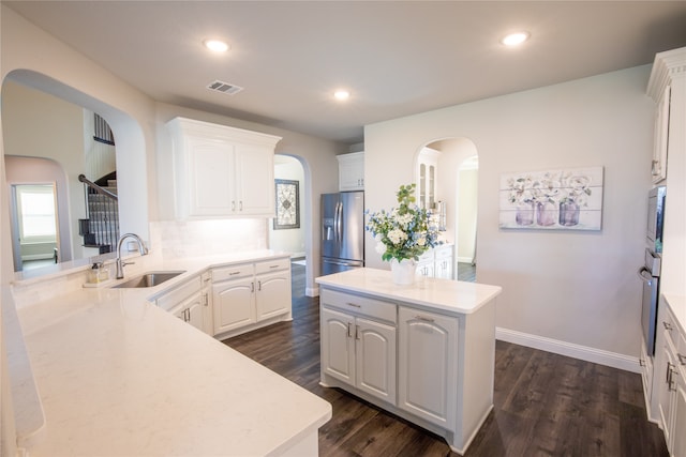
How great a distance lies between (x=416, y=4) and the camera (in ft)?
6.20

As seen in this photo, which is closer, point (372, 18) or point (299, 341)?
point (372, 18)

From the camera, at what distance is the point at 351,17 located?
6.57 feet

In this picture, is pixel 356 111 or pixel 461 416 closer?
pixel 461 416

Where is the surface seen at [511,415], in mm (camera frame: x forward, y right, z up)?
(2244, 1148, -1275)

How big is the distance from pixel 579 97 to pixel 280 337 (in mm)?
3725

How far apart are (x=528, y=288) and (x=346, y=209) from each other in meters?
2.52

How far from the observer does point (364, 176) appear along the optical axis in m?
4.61

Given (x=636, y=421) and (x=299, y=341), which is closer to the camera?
(x=636, y=421)

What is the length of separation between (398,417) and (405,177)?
2.80m

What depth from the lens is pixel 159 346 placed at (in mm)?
1331

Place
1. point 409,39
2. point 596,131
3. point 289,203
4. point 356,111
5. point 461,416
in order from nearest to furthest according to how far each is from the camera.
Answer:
point 461,416, point 409,39, point 596,131, point 356,111, point 289,203

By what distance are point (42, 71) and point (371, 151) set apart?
130 inches

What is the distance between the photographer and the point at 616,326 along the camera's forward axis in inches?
113

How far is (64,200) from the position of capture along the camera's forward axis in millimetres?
5359

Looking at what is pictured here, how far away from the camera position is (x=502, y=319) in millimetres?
3465

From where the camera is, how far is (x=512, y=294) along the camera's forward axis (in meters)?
3.38

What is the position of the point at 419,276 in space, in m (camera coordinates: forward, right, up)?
(2.63, 0.61, -0.38)

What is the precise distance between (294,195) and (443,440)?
23.6ft

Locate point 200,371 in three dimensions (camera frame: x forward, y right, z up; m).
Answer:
(1.11, -0.48, -0.48)

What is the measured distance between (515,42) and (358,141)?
3.46 m

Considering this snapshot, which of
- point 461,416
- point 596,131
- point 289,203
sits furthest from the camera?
point 289,203

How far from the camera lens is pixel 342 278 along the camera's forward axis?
8.36ft
